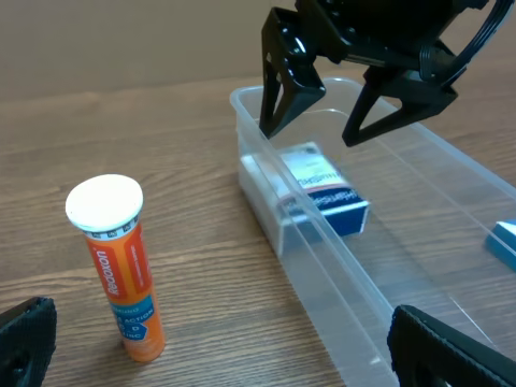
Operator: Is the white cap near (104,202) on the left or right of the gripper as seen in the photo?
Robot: left
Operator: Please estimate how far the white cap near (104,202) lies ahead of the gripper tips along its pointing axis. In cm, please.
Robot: 6.6 cm
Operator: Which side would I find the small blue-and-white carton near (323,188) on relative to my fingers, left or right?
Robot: right
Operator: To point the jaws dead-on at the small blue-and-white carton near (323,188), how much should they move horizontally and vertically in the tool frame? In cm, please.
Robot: right: 8.5 cm, down: 5.3 cm
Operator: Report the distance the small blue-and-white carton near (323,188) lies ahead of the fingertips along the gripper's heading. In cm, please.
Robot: 19.6 cm
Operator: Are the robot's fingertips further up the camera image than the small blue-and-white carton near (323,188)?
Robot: no
